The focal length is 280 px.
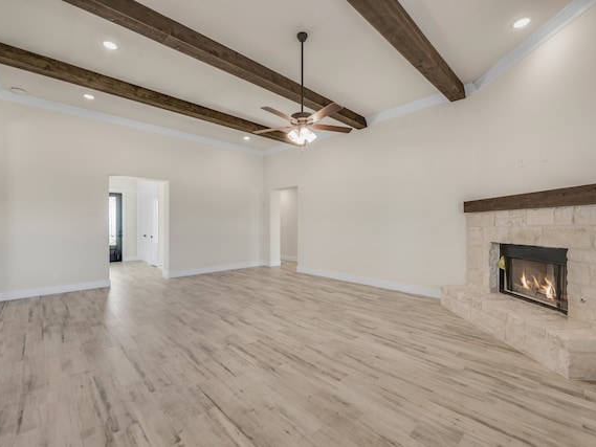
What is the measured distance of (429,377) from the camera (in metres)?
2.29

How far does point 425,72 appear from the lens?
3428mm

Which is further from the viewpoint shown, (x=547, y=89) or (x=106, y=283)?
(x=106, y=283)

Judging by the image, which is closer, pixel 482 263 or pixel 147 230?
pixel 482 263

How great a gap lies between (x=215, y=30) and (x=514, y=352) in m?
4.46

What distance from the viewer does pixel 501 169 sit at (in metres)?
3.70

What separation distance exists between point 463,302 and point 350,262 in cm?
246

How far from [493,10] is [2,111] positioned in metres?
6.75

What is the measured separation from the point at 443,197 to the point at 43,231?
669 centimetres

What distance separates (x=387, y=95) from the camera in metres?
4.53

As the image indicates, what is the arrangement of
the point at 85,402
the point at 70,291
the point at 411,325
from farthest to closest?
the point at 70,291
the point at 411,325
the point at 85,402

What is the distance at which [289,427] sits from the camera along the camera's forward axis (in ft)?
5.72

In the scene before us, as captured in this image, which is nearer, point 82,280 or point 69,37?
point 69,37

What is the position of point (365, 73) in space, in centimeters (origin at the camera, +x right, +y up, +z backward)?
(92, 206, -383)

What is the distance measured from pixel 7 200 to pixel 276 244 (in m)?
5.52

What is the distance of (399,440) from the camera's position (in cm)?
164

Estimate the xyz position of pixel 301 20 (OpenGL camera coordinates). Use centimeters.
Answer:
(3, 205, -280)

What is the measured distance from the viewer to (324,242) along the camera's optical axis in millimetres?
6410

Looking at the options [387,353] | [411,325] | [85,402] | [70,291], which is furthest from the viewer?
[70,291]

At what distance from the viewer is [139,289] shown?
5258mm

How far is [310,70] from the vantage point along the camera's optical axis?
147 inches

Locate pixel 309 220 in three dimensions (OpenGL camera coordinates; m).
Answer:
(0.28, 0.08, -6.78)

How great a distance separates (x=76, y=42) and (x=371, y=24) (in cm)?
325
